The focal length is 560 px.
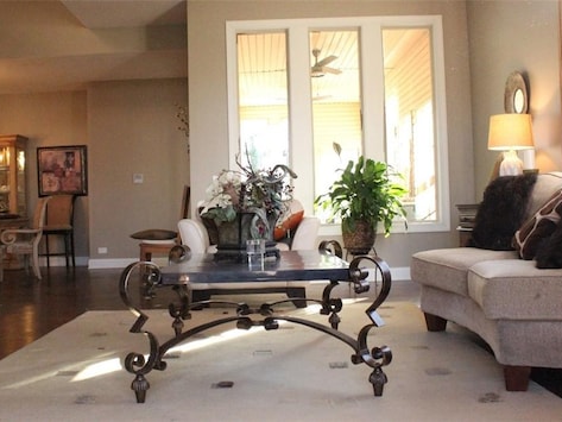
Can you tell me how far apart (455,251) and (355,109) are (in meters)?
2.88

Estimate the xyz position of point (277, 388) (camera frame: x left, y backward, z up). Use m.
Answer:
(0.02, -2.29, -0.72)

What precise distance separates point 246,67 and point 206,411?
4409mm

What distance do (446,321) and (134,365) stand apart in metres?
1.97

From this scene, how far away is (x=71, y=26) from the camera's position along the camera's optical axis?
6.58 m

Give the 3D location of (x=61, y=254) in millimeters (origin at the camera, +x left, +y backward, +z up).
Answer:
(3411, -8536, -683)

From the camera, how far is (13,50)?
21.7 ft

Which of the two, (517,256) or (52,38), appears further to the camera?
(52,38)

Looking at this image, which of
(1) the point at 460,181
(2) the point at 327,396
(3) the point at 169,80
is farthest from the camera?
(3) the point at 169,80

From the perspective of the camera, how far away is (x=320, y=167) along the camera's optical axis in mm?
5808

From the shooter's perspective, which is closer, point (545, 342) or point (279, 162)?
point (545, 342)

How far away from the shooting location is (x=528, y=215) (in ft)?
10.6

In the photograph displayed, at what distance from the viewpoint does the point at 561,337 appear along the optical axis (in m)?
2.21

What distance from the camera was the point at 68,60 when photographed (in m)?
6.80

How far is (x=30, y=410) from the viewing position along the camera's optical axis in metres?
2.04

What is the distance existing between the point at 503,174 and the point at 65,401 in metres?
3.42

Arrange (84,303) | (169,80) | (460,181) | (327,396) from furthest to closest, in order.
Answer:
(169,80)
(460,181)
(84,303)
(327,396)

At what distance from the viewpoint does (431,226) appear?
19.0 feet

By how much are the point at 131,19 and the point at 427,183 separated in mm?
3747

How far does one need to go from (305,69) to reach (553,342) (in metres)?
4.04

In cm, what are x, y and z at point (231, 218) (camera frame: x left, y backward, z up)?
(25, -278, -4)

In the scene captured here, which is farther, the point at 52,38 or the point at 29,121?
the point at 29,121

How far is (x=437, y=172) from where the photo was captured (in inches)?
228
